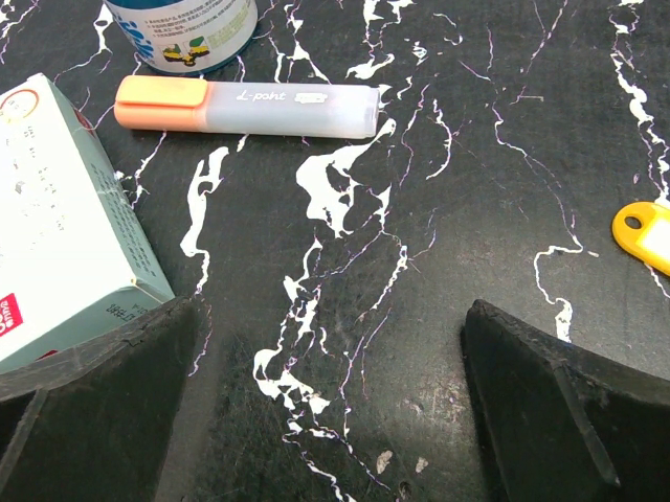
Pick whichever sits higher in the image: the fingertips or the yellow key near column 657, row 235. the yellow key near column 657, row 235
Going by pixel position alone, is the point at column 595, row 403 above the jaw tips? no
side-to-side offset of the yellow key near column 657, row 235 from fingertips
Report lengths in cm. 11.4 centimetres right
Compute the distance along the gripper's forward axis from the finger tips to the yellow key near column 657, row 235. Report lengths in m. 0.023 metres
